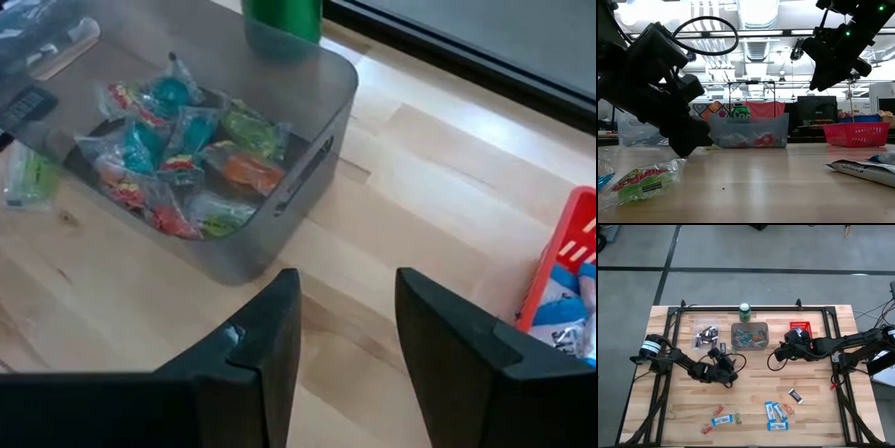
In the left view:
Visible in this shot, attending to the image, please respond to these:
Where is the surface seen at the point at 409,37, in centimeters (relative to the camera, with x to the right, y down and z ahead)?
(9.5, -15.6, 33.3)

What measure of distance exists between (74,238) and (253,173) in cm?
12.5

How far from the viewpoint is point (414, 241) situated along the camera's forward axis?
262 millimetres

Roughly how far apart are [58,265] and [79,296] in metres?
0.03

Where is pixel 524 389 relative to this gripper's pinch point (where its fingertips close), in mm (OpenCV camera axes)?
(14, 5, -56)

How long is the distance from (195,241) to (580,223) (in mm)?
210

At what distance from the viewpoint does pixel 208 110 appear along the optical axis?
305mm

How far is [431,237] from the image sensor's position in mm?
263

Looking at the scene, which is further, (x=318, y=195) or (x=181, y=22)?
(x=181, y=22)

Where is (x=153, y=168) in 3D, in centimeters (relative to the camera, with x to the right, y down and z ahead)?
(-9.6, -3.7, 27.4)

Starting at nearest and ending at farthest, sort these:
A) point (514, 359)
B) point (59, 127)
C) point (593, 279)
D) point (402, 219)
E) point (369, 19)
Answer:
1. point (514, 359)
2. point (593, 279)
3. point (402, 219)
4. point (59, 127)
5. point (369, 19)

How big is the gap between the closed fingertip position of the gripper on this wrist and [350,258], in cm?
15.1

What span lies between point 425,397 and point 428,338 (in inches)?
0.56

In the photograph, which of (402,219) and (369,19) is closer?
(402,219)

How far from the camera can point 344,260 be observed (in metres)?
0.26

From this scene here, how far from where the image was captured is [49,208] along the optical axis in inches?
11.22

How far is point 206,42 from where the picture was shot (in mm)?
302

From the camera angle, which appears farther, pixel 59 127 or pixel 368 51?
pixel 368 51

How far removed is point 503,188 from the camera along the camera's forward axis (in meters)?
0.28

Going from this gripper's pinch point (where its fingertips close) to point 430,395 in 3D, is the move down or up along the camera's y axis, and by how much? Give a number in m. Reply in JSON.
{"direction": "down", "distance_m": 0.018}

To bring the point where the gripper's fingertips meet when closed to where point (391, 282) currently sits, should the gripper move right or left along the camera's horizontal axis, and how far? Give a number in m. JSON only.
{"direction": "right", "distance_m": 0.042}

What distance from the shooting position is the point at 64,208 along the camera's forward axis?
0.934 ft

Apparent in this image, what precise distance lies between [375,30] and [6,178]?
31.1cm

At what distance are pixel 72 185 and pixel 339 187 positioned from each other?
18.9cm

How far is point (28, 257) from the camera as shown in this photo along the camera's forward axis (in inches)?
10.56

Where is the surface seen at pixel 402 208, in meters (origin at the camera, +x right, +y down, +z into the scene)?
(0.072, -0.011, 0.274)

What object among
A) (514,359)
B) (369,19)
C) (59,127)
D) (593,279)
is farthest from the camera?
(369,19)
